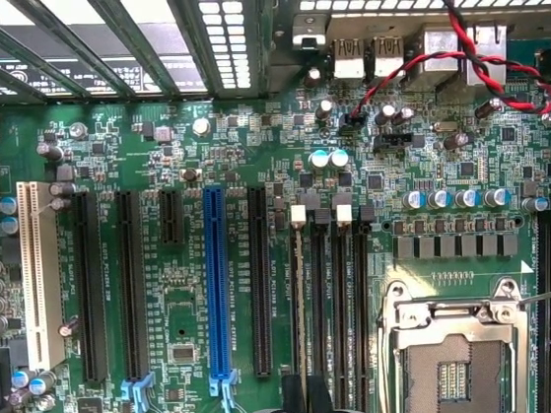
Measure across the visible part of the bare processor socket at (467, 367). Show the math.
Actual size ≈ 7.6 cm
Edge pixels: (380, 368), (527, 367)
Apparent size = √((527 - 380)² + (368 - 367)²) = 147 px
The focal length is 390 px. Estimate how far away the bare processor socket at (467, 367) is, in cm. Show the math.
Depth = focal length · actual size / apparent size = 390 · 7.6 / 147 = 20.2 cm
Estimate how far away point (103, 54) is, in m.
0.184
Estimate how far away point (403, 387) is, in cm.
19.3
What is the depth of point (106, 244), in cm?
18.7
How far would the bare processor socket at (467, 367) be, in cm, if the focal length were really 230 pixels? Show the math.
Depth = focal length · actual size / apparent size = 230 · 7.6 / 147 = 11.9 cm
